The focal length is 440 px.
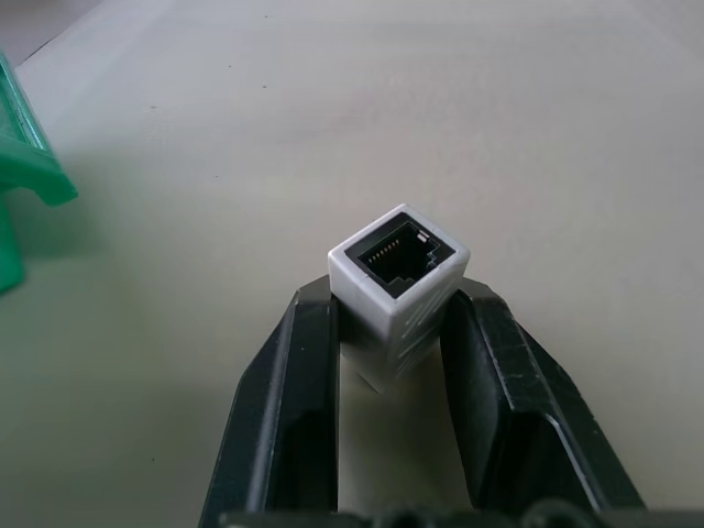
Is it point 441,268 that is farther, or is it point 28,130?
point 28,130

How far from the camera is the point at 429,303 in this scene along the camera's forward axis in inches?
3.14

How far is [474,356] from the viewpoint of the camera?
7.6cm

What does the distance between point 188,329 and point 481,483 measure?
7.1cm

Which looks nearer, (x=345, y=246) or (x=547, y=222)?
(x=345, y=246)

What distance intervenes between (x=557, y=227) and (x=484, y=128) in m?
0.052

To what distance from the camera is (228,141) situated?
0.154 m

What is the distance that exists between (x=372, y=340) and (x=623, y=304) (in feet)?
0.216

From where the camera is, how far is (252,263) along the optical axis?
0.116 meters

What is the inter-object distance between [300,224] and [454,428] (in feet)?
0.225

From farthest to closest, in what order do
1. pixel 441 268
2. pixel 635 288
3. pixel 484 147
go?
pixel 484 147 → pixel 635 288 → pixel 441 268

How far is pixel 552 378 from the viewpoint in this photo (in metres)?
0.065

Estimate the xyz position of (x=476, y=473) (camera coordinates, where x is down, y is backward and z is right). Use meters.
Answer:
(0.035, -0.072, 0.021)

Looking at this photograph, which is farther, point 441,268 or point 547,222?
point 547,222

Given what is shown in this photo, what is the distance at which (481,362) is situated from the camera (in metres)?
0.072

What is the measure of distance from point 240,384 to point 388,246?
0.036 m

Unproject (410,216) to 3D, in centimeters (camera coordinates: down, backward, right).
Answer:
(-1.0, -8.4, 1.1)

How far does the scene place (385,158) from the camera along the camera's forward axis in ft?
0.481

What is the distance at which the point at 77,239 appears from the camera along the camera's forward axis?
0.124 meters

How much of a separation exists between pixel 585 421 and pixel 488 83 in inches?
6.09

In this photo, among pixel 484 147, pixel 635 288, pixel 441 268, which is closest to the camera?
pixel 441 268

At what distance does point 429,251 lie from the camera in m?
0.082

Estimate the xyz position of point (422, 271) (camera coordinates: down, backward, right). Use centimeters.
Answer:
(0.1, -8.6, 1.4)
